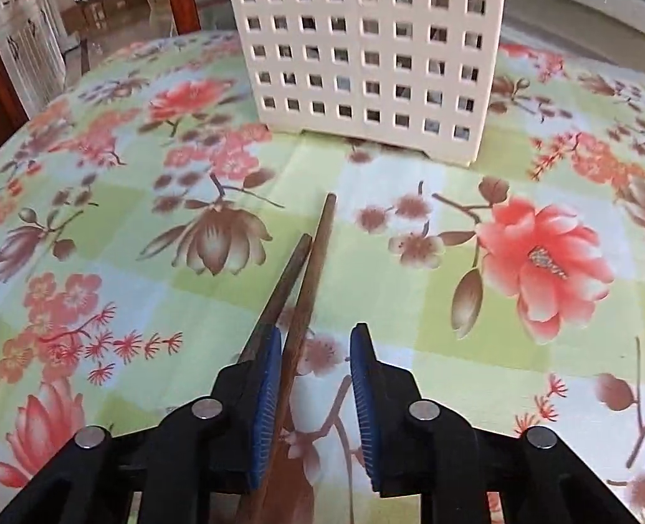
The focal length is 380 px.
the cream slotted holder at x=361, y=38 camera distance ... 0.169 m
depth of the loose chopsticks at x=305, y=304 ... 0.160 m
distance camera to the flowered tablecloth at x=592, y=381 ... 0.125 m
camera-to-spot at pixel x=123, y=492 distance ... 0.063 m
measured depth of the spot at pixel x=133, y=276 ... 0.178 m
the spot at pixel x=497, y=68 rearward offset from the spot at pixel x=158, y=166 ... 0.060 m
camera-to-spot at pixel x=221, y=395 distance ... 0.086 m
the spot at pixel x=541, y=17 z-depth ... 0.412 m
